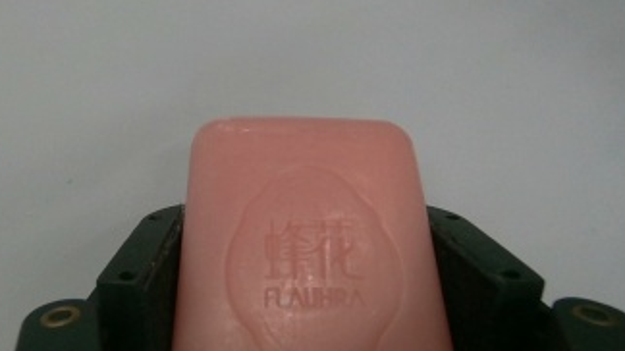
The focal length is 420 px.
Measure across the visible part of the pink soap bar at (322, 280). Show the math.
Real span ≈ 4.5 cm
Endpoints: (180, 280), (436, 280)
Apparent span = 436 - 180 = 256 px
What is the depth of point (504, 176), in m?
0.120
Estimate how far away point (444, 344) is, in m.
0.069
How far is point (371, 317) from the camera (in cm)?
6.7
